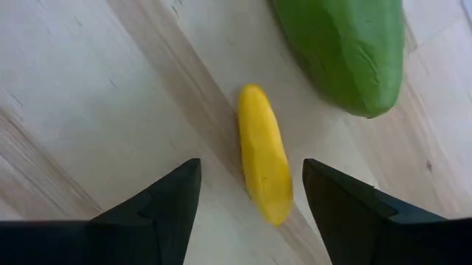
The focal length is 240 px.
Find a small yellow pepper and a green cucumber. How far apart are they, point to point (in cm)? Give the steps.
Small yellow pepper: at (263, 153), depth ≈ 10.0 cm
Green cucumber: at (343, 51), depth ≈ 8.5 cm
Gap in the image plane ≈ 4.6 cm
Depth gap = 10.0 - 8.5 = 1.5 cm
Distance = √(gap in the image plane² + depth gap²) = √(4.6² + 1.5²) = 4.8 cm
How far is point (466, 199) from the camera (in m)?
0.15
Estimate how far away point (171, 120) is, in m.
0.10
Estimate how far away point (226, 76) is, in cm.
10.6
